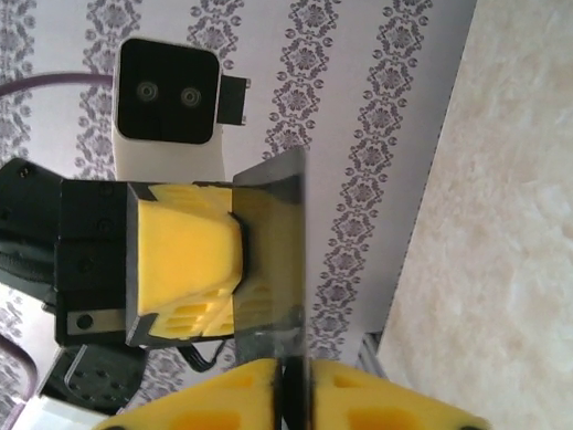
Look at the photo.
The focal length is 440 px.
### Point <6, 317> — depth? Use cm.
about 69.8 cm

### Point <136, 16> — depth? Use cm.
about 59.2 cm

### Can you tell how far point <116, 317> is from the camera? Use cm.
about 18.4 cm

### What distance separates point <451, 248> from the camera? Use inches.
about 20.7 in

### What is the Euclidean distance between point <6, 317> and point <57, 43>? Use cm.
about 43.6 cm

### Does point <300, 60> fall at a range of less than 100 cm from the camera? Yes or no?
yes

